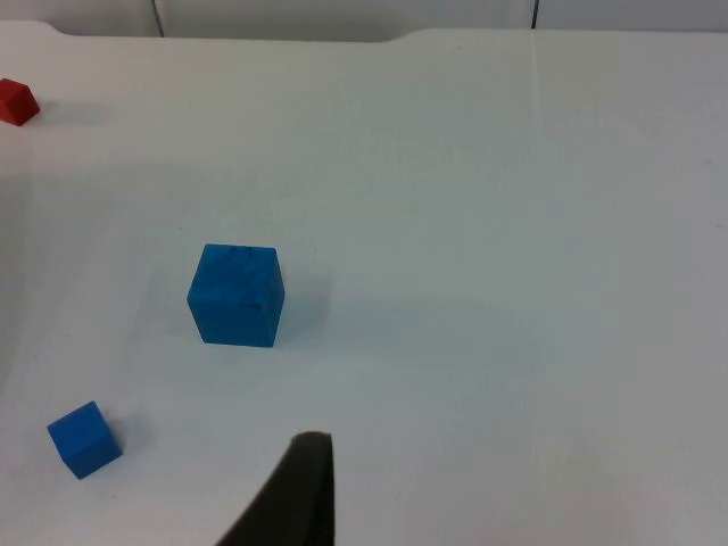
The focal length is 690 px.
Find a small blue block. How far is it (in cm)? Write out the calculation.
Location: (83, 439)
Edges: (69, 414), (100, 467)
Size in the image = √((100 - 69)² + (467 - 414)²) = 61 px
Physical size ≈ 3.7 cm
Distance from the camera = focal length × physical size / size in the image = 690 × 3.7 / 61 = 41.9 cm
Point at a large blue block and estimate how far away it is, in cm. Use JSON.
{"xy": [234, 296], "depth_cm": 43.8}
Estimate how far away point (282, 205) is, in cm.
56.3
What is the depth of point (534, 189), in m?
0.562
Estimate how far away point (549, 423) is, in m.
0.426
